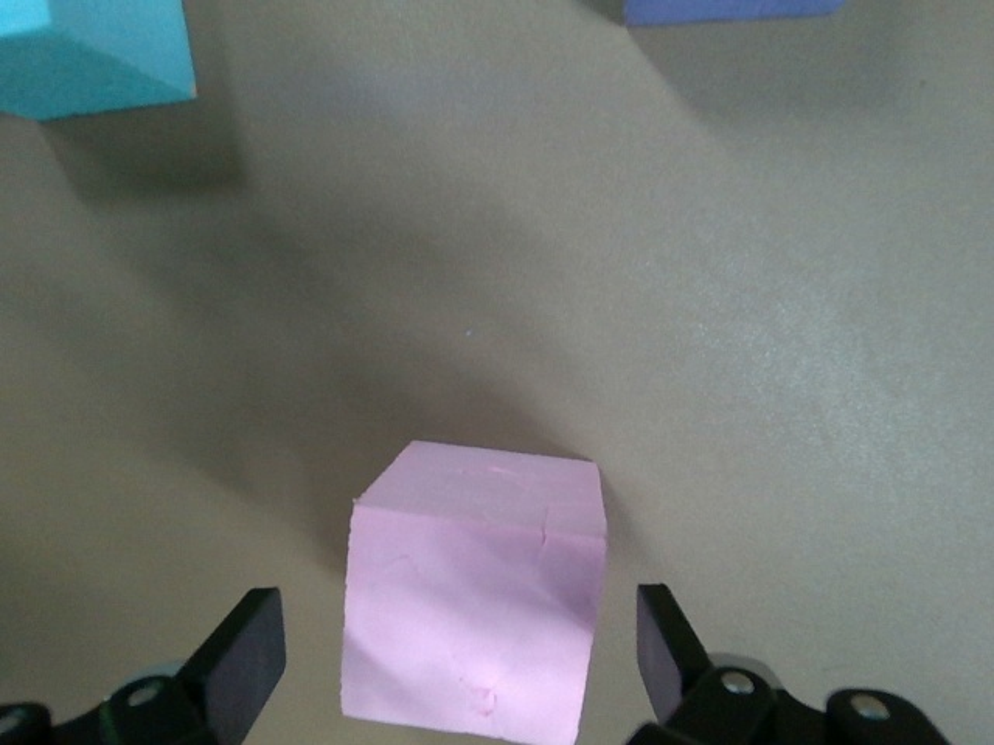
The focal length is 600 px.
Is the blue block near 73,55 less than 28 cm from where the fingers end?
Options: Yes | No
Yes
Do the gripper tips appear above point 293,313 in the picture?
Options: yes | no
no
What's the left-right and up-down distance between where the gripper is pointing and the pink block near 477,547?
right: 0.5 cm, then up: 2.0 cm
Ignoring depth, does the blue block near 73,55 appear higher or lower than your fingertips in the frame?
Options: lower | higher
higher
